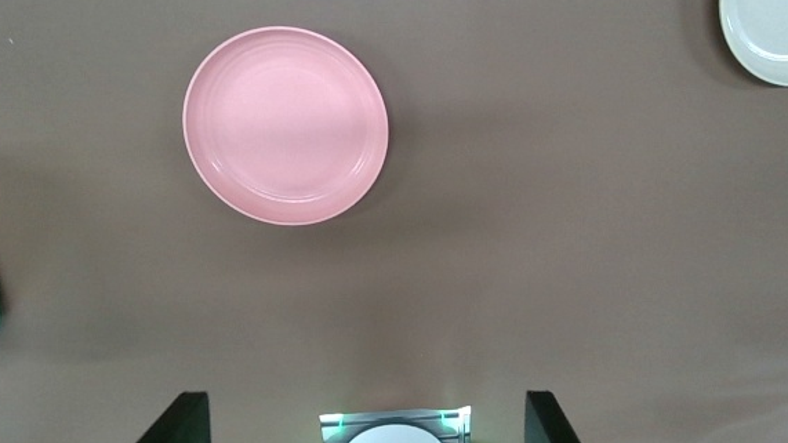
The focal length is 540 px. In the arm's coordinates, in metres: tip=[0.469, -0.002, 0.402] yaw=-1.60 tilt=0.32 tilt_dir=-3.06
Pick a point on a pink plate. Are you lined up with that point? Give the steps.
Pink plate: at (286, 135)
Spot straight below the gripper: (375, 106)
Offset right in the picture ≈ -0.091 m
Offset up in the picture ≈ -0.030 m
Picture right, in the arm's axes = (cos(yaw), sin(yaw)) = (cos(-1.60), sin(-1.60)) = (-0.029, -1.000)
Picture up, in the arm's axes = (-sin(yaw), cos(yaw)) = (1.000, -0.029)
Move = offset right · picture right + offset up · picture up = -0.091 · (-0.029, -1.000) + (-0.030) · (1.000, -0.029) = (-0.027, 0.092) m
Goal = tip + move = (0.469, -0.002) + (-0.027, 0.092) = (0.442, 0.090) m
Distance to move = √((-0.027)² + 0.092²) = 0.096 m
Lined up (within 0.02 m)? 0.096 ≥ 0.02, so no
